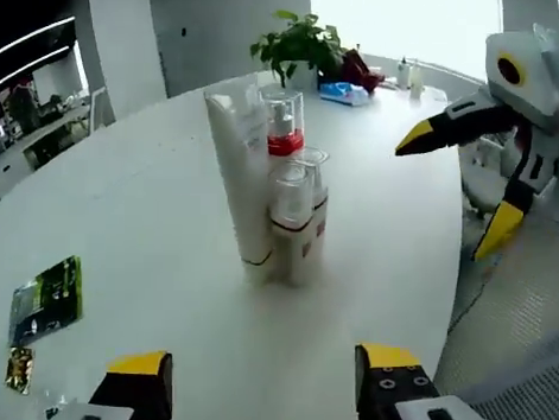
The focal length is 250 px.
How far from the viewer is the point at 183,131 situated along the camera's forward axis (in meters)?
0.620

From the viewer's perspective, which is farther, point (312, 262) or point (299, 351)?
point (312, 262)

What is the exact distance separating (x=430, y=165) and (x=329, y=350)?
42.0cm

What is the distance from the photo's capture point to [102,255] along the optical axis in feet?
0.914

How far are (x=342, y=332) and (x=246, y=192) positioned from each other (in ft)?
0.482

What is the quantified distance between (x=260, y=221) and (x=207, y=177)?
25.0cm

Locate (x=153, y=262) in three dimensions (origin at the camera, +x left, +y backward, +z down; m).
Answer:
(0.150, -0.270, 0.061)

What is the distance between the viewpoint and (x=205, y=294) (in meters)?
0.236

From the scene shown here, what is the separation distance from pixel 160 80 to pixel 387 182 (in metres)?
2.945

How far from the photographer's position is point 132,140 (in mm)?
626

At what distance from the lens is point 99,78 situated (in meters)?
1.858

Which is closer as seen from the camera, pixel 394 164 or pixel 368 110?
pixel 394 164

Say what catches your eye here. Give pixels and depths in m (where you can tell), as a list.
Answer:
- blue packet (342,94): 0.747 m
- red band (285,145)
- mesh chair (554,305)
- white round table (151,222): 0.328 m
- tall white tube (237,175): 0.164 m
- potted plant (299,44): 0.778 m

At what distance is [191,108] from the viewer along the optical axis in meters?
0.817

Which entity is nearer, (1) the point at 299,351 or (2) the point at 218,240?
(1) the point at 299,351

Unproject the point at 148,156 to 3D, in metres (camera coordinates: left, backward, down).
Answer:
(0.296, -0.515, -0.130)

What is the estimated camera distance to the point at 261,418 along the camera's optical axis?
5.63 inches

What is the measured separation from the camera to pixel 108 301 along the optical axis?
223 mm
